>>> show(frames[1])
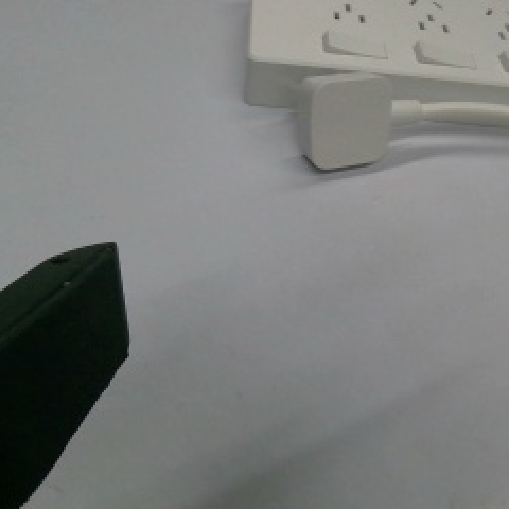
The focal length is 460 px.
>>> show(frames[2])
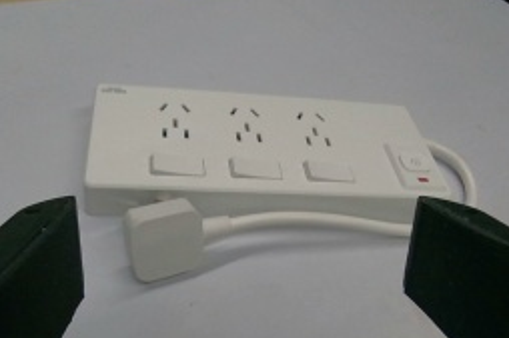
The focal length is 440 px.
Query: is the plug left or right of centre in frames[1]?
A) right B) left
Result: A)
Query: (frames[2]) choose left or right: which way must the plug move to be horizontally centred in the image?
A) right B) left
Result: A)
